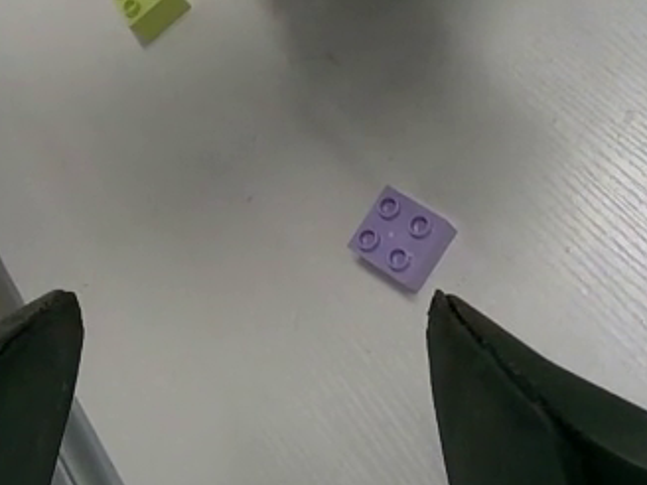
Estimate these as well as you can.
the lavender lego, width
No need to be exact. Say it as you would aloud.
Three centimetres.
i need the depth for the lavender lego
No need to be exact. Say it as you would aloud.
Thirty-two centimetres.
